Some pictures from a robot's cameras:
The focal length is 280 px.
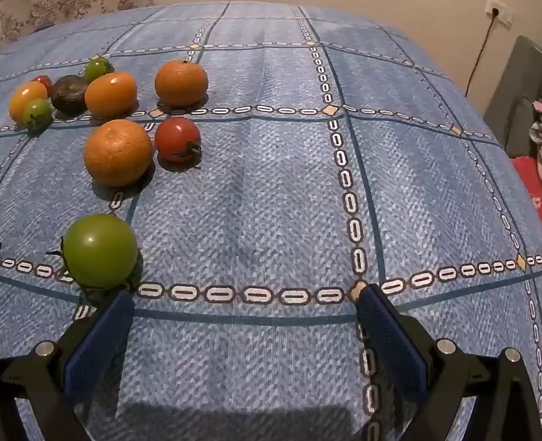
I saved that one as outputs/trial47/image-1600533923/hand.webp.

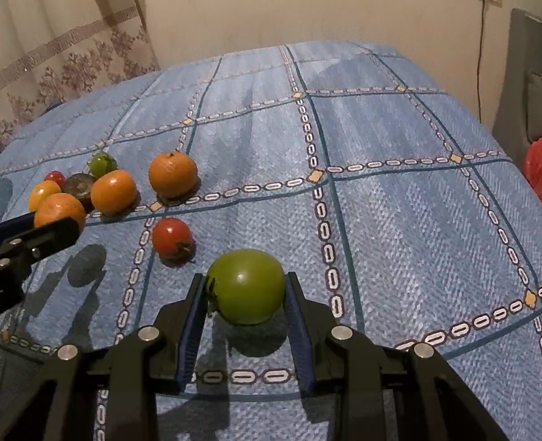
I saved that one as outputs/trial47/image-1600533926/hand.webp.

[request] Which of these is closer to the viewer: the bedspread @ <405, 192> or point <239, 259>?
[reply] point <239, 259>
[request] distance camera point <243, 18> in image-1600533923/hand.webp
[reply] roughly 32.0cm
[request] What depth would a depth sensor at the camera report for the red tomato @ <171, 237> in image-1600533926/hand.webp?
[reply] roughly 16.1cm
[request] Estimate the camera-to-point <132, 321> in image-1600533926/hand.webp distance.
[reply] roughly 14.6cm
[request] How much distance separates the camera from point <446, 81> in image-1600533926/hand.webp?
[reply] roughly 97.2cm
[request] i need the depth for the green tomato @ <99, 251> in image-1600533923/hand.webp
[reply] roughly 8.8cm
